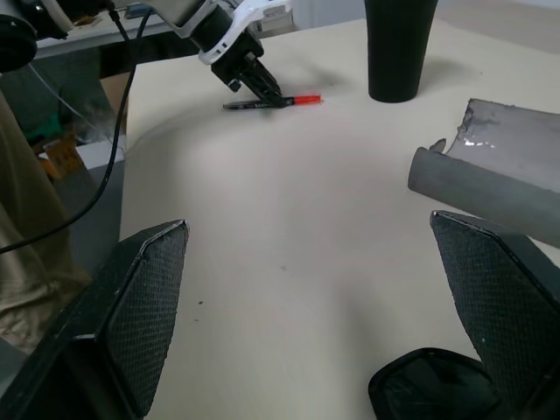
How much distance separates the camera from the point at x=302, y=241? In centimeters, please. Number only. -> 25.8
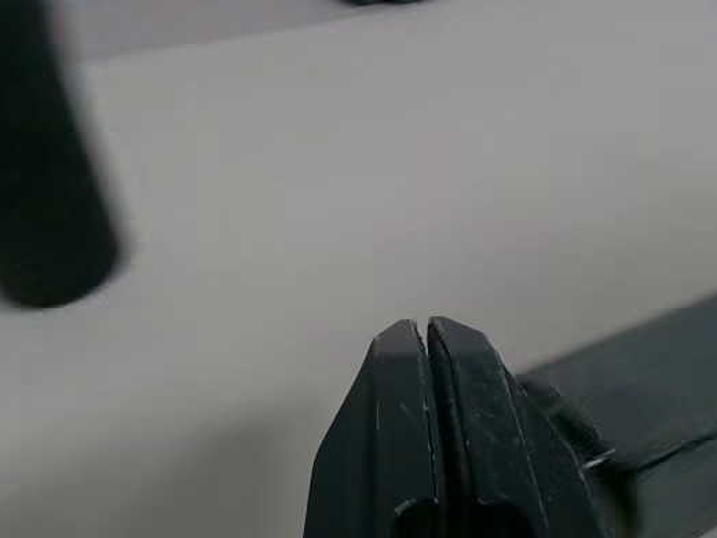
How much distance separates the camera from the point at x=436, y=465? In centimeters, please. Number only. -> 6.2
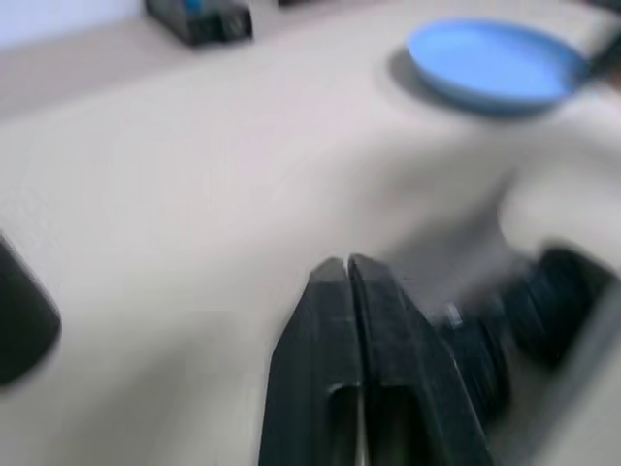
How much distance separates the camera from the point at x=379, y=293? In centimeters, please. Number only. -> 7.4
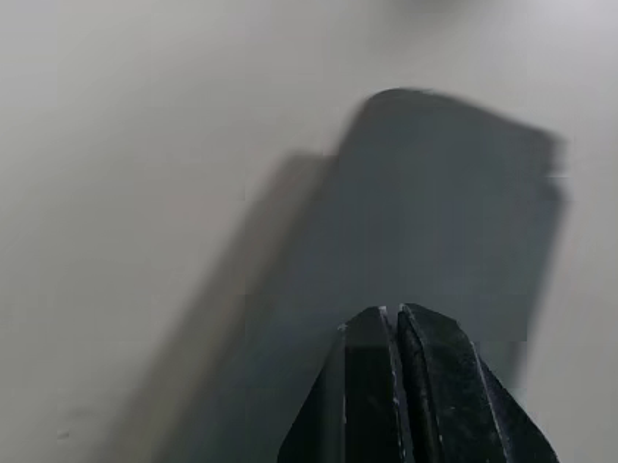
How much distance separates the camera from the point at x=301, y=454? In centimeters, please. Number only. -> 6.2
